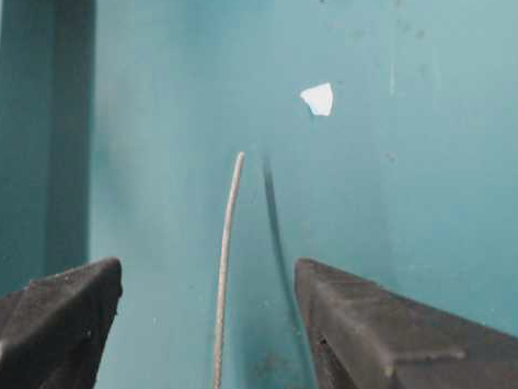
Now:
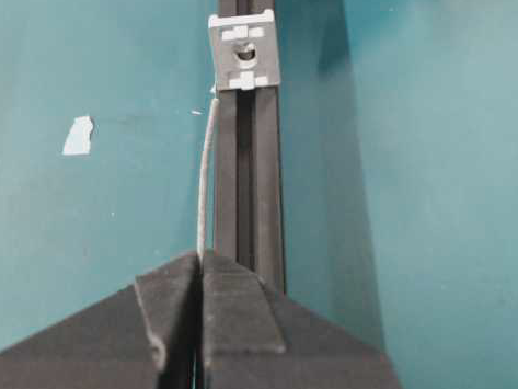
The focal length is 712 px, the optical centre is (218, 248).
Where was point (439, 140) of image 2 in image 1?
[175, 137]
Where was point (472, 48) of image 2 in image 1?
[228, 15]
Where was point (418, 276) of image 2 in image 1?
[131, 306]
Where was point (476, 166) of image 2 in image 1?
[210, 170]
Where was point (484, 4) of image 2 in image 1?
out of view
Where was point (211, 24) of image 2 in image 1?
out of view
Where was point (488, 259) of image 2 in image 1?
[205, 285]
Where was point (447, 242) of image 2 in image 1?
[165, 266]
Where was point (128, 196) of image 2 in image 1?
out of view
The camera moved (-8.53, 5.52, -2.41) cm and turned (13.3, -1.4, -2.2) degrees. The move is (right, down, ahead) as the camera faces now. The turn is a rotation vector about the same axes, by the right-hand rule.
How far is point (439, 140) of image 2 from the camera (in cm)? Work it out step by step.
Same point in image 1: (175, 137)
Lens distortion: small
Corrected for the turn = (175, 137) rotated by (-13.3, 1.4, 2.2) degrees = (194, 302)
Disparity in x = 194 - 439 = -245 px
Pixels from centre = 194 - 218 = -24 px
Depth = (focal length * move right - pixels from centre * move ahead) / disparity = (712 * (-8.53) - (-24) * (-2.41)) / (-245) = (-6073.36 - 57.84) / (-245) = -6131.2 / (-245) = 25.0 cm
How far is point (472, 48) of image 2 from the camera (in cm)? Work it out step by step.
Same point in image 1: (228, 15)
Lens distortion: small
Corrected for the turn = (228, 15) rotated by (-13.3, 1.4, 2.2) degrees = (250, 189)
Disparity in x = 250 - 472 = -222 px
Pixels from centre = 250 - 218 = 32 px
Depth = (focal length * move right - pixels from centre * move ahead) / disparity = (712 * (-8.53) - 32 * (-2.41)) / (-222) = (-6073.36 - (-77.12)) / (-222) = -5996.24 / (-222) = 27.0 cm
